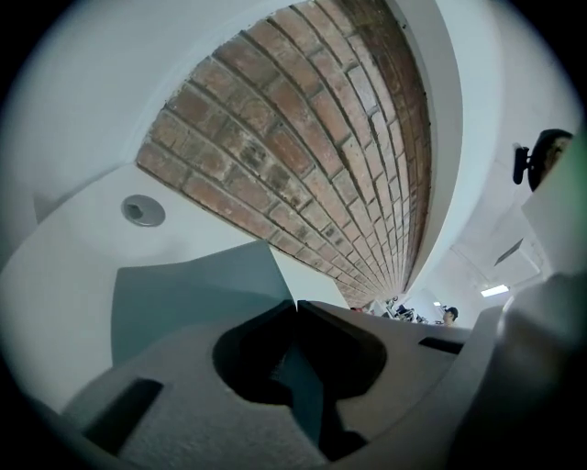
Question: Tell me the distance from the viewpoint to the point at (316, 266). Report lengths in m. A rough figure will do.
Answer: It's about 0.55 metres away.

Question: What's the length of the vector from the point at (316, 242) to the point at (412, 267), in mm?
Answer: roughly 2018 millimetres

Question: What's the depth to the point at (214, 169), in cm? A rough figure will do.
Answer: It's roughly 23 centimetres from the lens.

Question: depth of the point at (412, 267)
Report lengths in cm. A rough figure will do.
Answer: It's roughly 157 centimetres from the lens.

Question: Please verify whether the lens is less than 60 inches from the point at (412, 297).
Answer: nope

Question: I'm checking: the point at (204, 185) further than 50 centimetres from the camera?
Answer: nope

